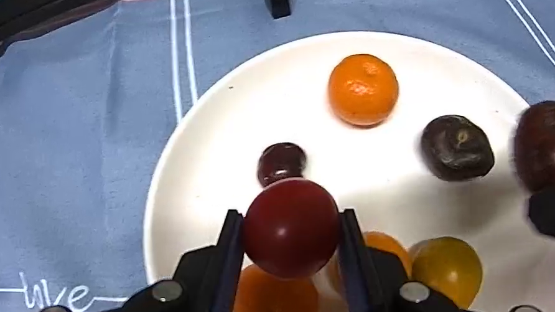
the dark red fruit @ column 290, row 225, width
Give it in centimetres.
Roughly 2.9 centimeters.

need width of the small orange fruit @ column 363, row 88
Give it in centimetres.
Roughly 4.4 centimeters.

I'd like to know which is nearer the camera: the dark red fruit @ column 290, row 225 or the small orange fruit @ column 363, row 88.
The dark red fruit.

